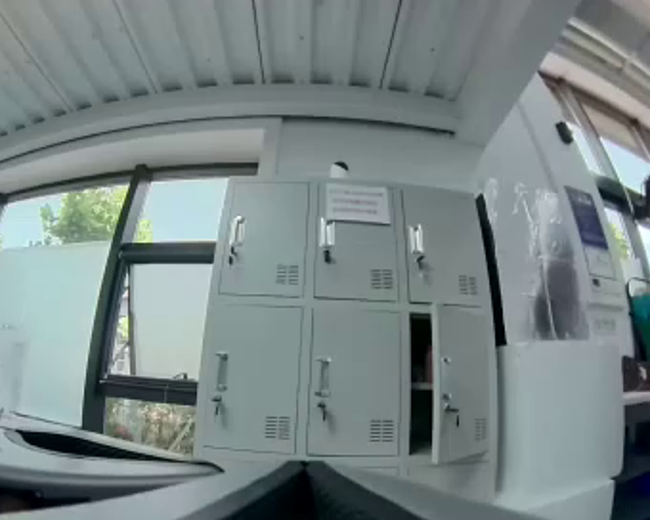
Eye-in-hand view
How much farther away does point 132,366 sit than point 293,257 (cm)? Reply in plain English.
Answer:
Around 56 centimeters, I think.
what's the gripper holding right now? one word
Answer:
Nothing
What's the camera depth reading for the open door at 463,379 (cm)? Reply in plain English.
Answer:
Depth: 71 centimeters.
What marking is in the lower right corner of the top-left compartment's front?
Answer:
It has a small group of short horizontal vent slots.
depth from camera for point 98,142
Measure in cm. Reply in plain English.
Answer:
Around 174 centimeters.
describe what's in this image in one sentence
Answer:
A wide-angle view of a grey metal locker cabinet standing by dark-framed windows under a ribbed white ceiling, with a tall white unit to its right.
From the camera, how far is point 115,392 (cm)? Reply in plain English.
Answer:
It's 130 centimeters away.
